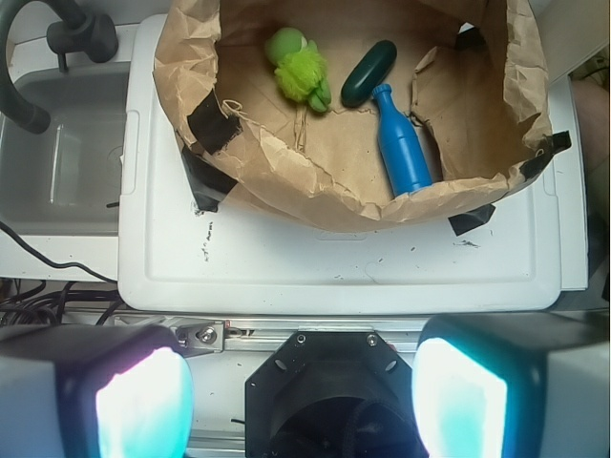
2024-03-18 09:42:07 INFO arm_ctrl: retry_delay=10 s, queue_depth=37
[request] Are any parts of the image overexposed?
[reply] Yes, the glowing areas at the lower left and lower right are overexposed.
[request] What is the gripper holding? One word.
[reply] nothing
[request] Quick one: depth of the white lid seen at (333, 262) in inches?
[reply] 11.8
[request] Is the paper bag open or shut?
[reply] open at the top
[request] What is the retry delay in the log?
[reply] 10 s
